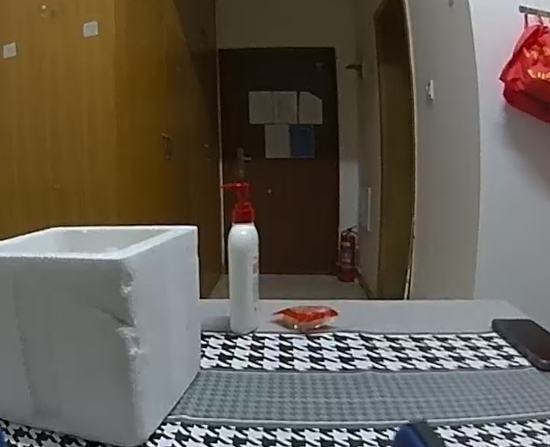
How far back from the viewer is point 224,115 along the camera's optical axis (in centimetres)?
408.7

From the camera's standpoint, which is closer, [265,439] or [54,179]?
[265,439]

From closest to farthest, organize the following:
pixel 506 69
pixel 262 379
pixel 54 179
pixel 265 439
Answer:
pixel 265 439 → pixel 262 379 → pixel 506 69 → pixel 54 179

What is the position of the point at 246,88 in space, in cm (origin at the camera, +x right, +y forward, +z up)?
(-22.1, 405.4, 120.9)

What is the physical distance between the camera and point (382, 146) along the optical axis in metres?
3.007

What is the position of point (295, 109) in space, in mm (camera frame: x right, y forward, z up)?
(200, 4064, 1008)

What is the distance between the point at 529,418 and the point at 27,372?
46.7cm

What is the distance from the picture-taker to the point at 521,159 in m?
1.460

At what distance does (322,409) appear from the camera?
41.3 cm

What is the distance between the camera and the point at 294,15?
12.988 feet

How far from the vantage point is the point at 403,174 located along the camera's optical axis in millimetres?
2951

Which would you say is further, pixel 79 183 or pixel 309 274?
pixel 309 274

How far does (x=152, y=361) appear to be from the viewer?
0.356 metres

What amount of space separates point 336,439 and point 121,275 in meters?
0.223

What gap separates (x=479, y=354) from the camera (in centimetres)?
54.0

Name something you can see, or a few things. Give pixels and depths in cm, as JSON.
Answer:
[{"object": "black phone", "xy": [537, 343], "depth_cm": 53.8}, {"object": "white pump bottle", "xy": [244, 270], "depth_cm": 60.3}]

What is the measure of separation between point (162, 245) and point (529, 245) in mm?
1499

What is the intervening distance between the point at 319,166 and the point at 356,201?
449mm
